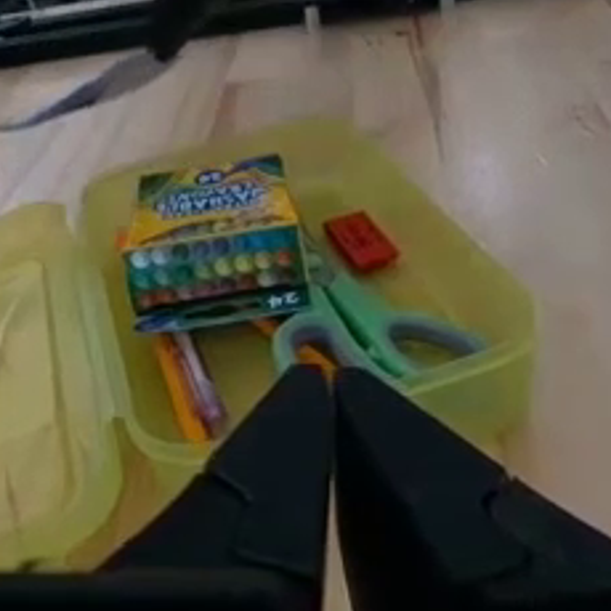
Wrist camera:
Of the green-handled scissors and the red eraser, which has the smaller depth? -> green-handled scissors
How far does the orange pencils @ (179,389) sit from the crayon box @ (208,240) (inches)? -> 2.6
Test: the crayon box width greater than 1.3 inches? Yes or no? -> Yes.
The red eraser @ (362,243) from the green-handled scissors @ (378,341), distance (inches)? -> 3.2
